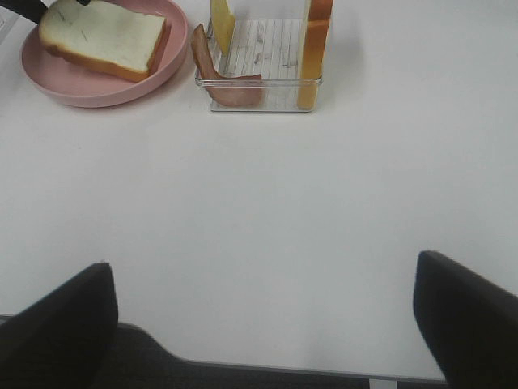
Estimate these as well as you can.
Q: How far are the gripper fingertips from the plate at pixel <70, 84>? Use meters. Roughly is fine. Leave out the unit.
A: 0.45
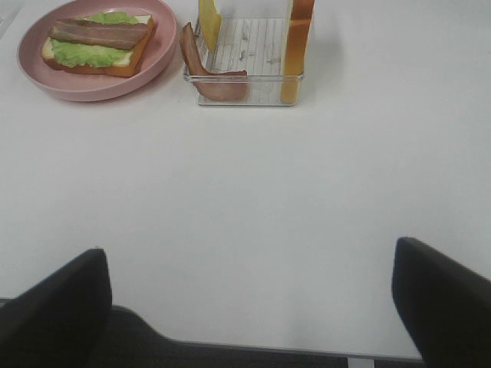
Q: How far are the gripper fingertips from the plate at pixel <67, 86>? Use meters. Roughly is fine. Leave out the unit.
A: 0.44
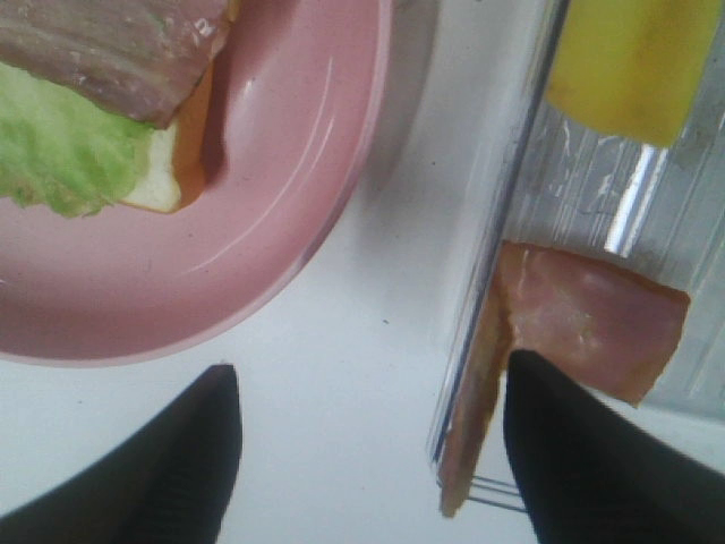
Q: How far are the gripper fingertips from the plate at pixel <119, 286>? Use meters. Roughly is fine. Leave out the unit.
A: 0.10
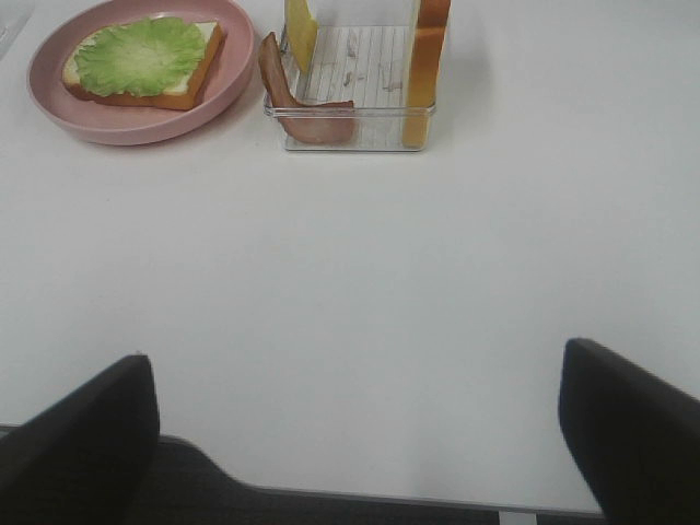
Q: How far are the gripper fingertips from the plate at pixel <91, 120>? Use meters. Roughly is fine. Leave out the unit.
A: 0.44
